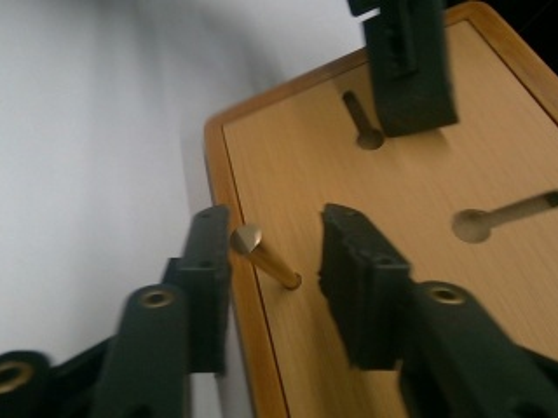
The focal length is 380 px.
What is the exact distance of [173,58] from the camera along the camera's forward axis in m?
0.212

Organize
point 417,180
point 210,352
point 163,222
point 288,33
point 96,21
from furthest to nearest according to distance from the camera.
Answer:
point 288,33 > point 96,21 > point 163,222 > point 417,180 > point 210,352

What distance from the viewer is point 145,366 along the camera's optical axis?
51 millimetres

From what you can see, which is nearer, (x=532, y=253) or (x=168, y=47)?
(x=532, y=253)

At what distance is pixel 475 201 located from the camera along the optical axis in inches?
4.22

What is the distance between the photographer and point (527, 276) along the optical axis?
3.80 inches

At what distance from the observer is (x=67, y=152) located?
147 mm

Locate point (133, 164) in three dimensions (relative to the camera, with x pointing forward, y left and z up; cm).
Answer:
(15.9, 6.3, 1.9)

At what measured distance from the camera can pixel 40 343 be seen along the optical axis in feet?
0.353

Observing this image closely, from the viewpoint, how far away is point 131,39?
205 mm

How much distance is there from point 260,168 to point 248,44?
146mm

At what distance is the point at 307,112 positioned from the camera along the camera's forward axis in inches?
5.94

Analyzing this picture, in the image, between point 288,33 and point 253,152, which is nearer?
point 253,152

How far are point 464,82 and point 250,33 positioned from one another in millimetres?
177

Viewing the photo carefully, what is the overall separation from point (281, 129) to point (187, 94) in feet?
0.244

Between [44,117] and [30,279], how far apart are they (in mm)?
74

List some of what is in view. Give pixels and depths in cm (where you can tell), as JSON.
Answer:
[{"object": "brass screw", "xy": [264, 256]}, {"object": "board", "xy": [440, 262], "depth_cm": 10.3}]

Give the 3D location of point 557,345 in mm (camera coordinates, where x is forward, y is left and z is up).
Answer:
(90, -62, -31)
